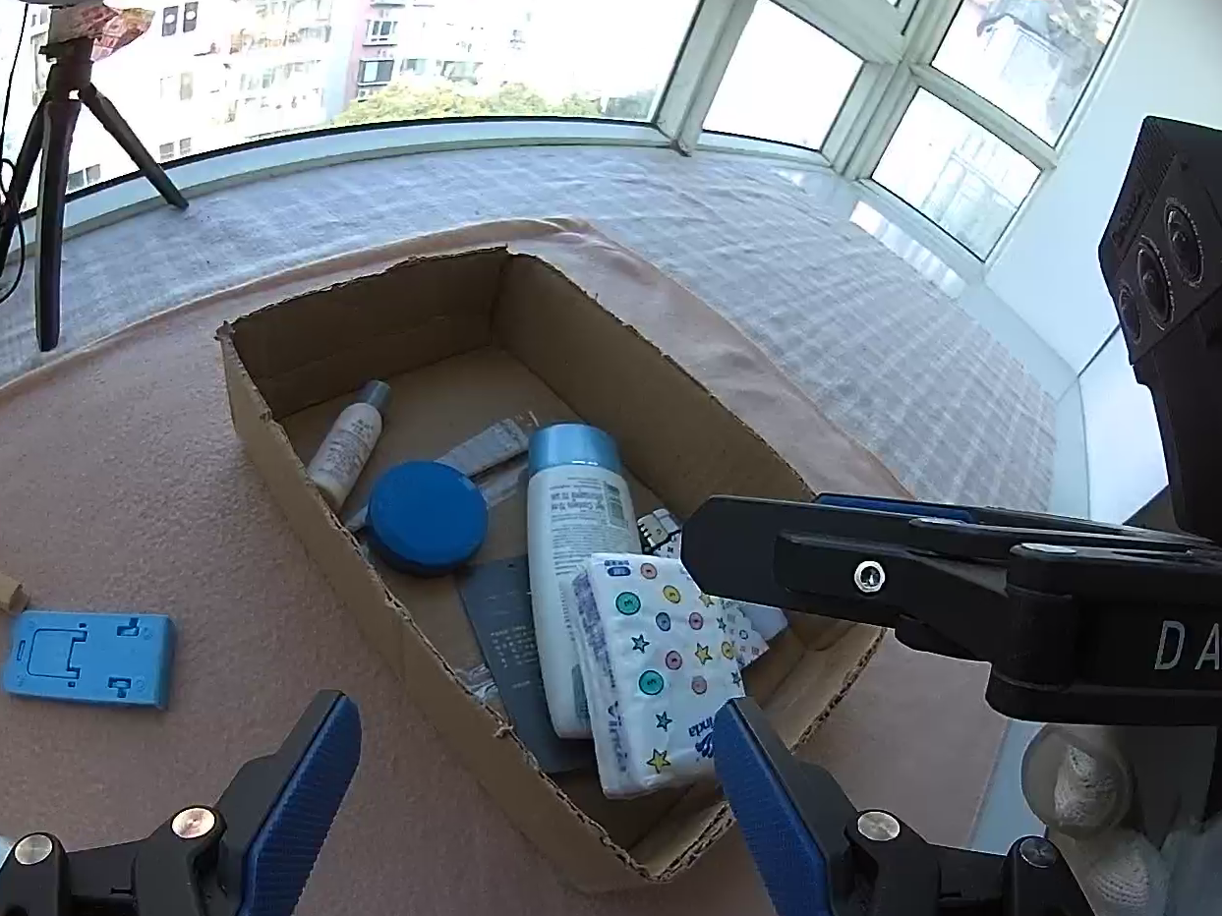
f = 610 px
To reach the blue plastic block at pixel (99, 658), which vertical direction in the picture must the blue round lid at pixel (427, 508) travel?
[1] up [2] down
2

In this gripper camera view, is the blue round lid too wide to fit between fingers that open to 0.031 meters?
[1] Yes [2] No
1

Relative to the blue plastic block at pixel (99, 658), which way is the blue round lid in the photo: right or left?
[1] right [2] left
1

